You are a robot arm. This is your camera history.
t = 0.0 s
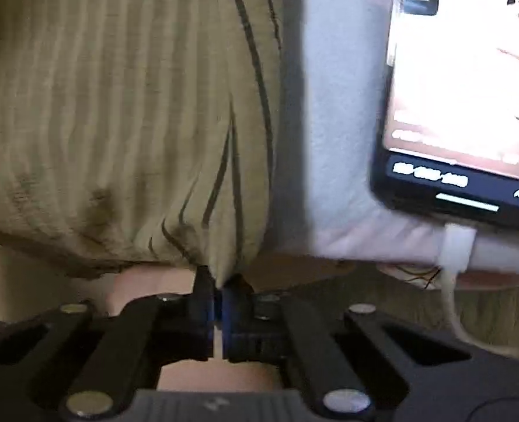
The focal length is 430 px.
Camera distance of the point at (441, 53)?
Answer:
13.3 cm
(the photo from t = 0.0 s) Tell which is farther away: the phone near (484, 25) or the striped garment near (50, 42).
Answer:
the striped garment
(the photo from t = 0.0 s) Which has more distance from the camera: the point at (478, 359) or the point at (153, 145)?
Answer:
the point at (153, 145)
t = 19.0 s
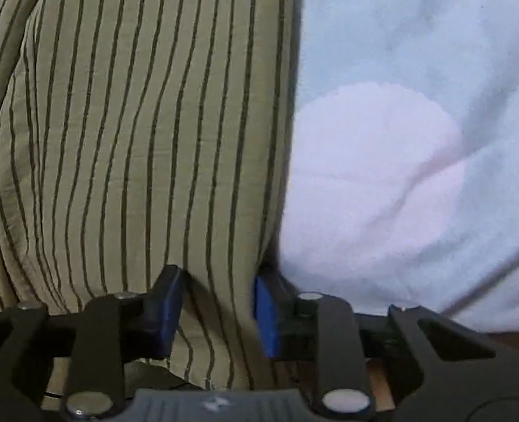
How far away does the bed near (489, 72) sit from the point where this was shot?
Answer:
13.2 cm
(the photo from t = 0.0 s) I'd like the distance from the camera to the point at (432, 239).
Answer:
15.3 cm
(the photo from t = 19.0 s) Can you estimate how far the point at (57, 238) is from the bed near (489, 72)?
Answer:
19.5 cm
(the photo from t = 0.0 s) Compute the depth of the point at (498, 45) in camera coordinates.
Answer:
12.7 cm
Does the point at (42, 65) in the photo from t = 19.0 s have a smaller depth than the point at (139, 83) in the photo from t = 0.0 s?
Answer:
no
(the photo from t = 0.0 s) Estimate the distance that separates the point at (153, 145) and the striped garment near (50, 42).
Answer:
6.9 cm
